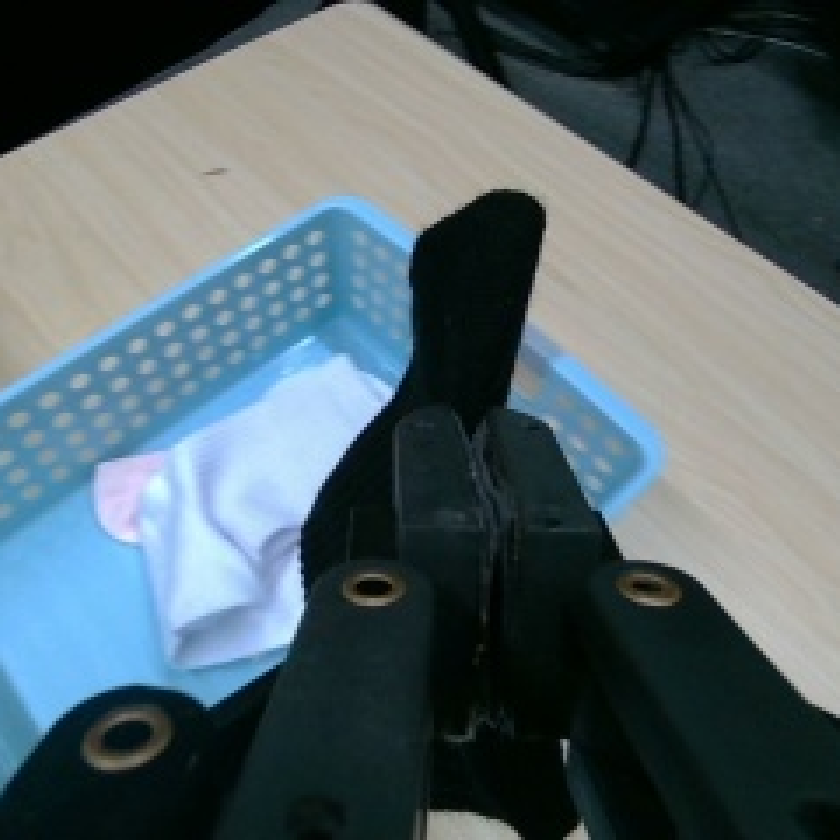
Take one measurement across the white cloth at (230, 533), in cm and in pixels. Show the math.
True size: about 14.7 cm
Edges: (178, 662), (294, 376)
Apparent size = sqrt((294 - 178)^2 + (662 - 376)^2) = 309 px
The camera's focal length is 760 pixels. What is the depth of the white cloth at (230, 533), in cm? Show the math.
Depth = focal length * true size / apparent size = 760 * 14.7 / 309 = 36.2 cm
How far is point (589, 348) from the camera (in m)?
0.443
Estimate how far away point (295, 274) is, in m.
0.396
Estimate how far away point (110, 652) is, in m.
0.342
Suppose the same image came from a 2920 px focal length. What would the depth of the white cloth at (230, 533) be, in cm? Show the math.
Depth = focal length * true size / apparent size = 2920 * 14.7 / 309 = 138.9 cm
